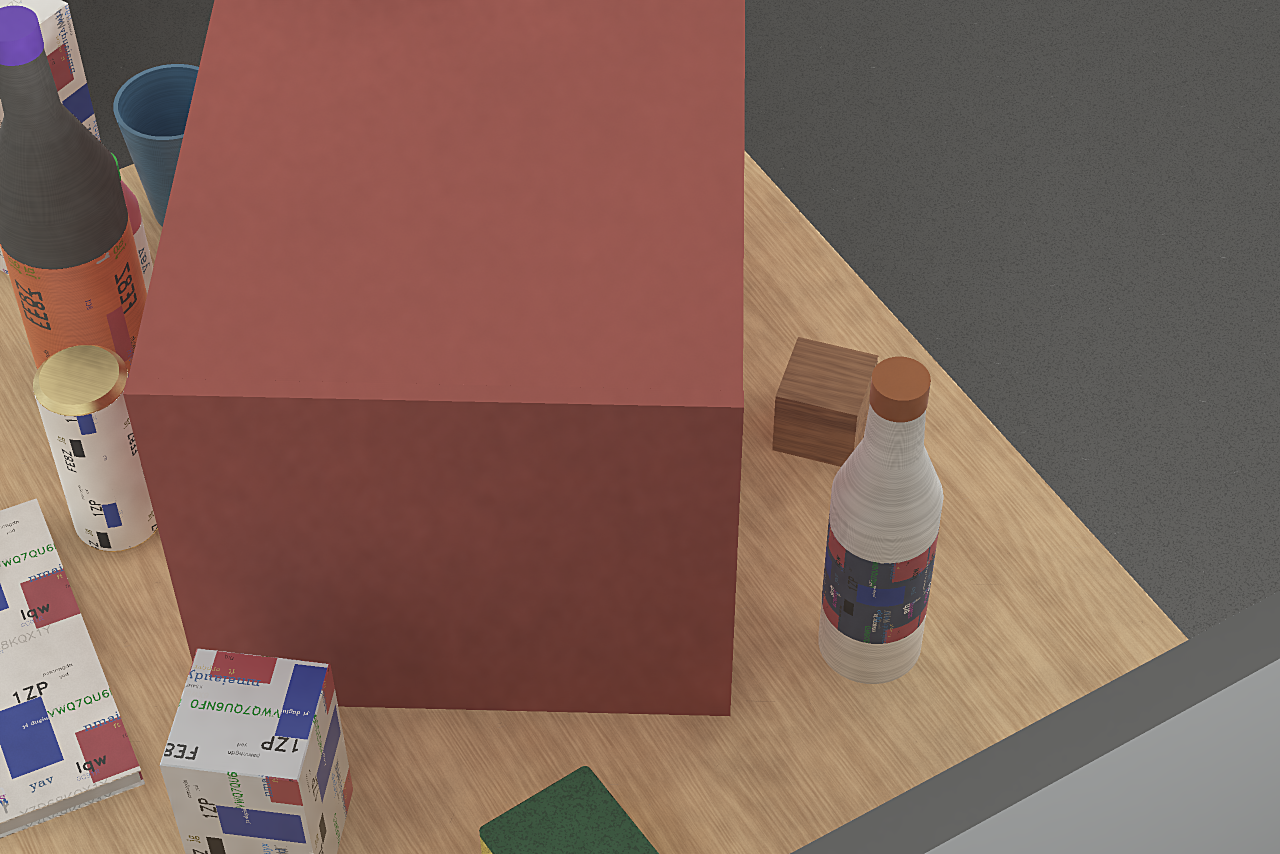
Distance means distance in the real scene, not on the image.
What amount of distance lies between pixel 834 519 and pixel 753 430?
0.215 metres

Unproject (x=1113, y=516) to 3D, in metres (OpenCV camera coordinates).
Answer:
(0.497, 0.094, 2.495)

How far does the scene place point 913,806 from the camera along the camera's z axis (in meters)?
0.700

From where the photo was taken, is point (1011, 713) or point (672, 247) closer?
point (672, 247)

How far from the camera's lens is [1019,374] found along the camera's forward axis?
2624mm

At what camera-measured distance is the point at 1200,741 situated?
74.6 cm

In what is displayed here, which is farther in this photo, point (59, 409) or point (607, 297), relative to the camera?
point (59, 409)

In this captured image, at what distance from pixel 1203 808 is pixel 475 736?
0.624 metres

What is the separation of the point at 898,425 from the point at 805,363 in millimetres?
247

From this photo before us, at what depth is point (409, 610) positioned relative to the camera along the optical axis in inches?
50.54

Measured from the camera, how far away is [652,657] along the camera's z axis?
51.58 inches

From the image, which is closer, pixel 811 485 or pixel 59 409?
pixel 59 409

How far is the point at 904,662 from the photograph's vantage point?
4.459ft

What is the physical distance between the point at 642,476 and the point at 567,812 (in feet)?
0.667

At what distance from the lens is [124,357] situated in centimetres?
144.7

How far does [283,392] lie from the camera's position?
1155 millimetres

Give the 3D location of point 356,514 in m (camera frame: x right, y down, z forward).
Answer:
(-0.145, 0.045, 1.221)
